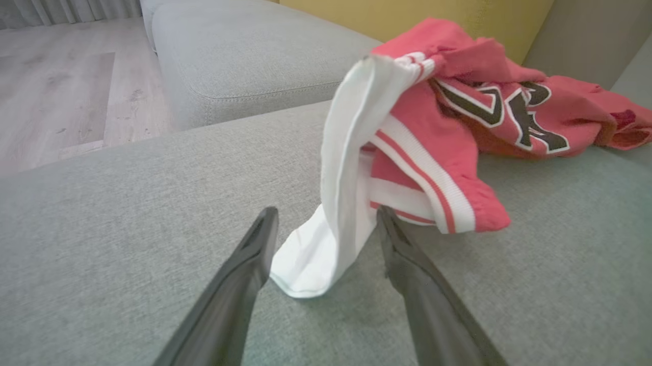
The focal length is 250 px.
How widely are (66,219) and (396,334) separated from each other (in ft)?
0.672

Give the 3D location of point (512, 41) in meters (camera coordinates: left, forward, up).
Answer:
(-0.465, 0.616, 0.354)

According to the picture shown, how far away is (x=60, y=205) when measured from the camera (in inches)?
6.25

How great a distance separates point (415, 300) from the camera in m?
0.071

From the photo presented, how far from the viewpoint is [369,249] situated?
139 millimetres

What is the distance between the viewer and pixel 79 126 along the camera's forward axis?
2.985 ft

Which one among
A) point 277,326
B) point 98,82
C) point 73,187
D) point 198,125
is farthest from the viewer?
point 98,82

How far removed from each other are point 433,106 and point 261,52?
1.516 ft

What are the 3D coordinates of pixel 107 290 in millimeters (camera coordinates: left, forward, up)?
(105, 114, -52)

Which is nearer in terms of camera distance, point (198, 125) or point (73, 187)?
point (73, 187)

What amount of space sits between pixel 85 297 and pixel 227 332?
104 millimetres

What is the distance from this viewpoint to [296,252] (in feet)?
0.420

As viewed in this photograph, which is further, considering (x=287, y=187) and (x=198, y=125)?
(x=198, y=125)

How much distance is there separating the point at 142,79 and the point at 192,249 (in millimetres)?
1528

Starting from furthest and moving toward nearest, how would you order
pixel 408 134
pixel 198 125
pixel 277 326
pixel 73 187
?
pixel 198 125, pixel 73 187, pixel 408 134, pixel 277 326

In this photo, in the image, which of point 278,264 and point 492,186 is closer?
point 278,264

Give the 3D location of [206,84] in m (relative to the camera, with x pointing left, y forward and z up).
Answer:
(0.202, 0.428, 0.168)

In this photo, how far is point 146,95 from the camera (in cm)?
112.7

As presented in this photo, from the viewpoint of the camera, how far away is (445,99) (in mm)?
138

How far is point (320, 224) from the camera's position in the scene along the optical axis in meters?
0.135

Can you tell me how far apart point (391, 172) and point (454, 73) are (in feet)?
0.195

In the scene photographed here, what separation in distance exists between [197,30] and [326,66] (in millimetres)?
384

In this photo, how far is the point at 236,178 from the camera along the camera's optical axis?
0.600 ft
